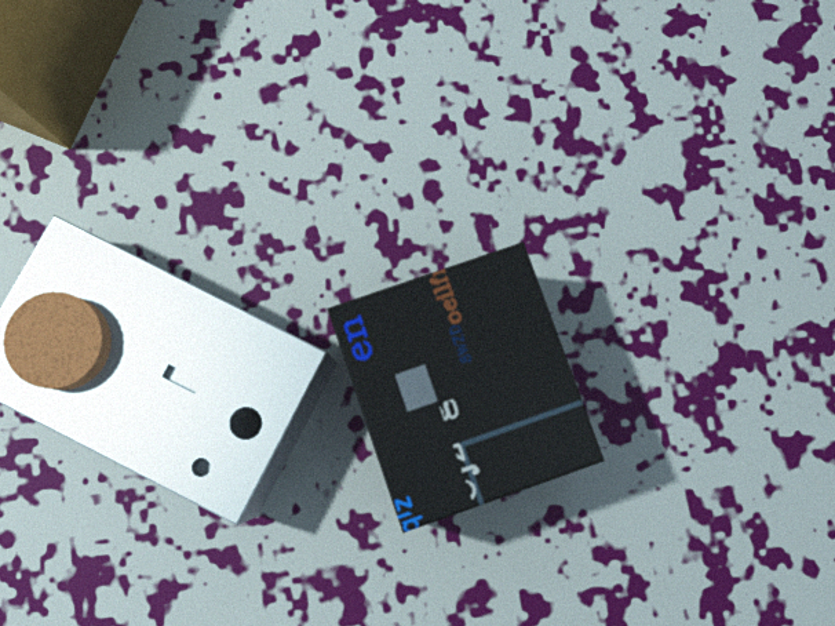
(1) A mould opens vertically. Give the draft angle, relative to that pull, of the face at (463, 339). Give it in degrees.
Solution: 90 degrees
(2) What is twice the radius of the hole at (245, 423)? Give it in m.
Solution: 0.009 metres
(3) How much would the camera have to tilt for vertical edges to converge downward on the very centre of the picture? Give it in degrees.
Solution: 9 degrees
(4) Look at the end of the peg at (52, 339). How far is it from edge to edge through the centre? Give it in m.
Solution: 0.027 metres
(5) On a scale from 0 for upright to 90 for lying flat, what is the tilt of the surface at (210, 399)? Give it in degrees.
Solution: 90 degrees
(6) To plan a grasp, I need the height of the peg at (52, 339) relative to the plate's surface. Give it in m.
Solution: 0.008 metres
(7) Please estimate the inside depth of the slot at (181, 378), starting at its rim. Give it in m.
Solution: 0.003 metres
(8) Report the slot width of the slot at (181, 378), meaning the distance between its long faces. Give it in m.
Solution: 0.004 metres
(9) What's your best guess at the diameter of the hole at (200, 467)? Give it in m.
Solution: 0.005 metres
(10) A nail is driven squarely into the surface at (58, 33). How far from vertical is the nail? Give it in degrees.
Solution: 90 degrees
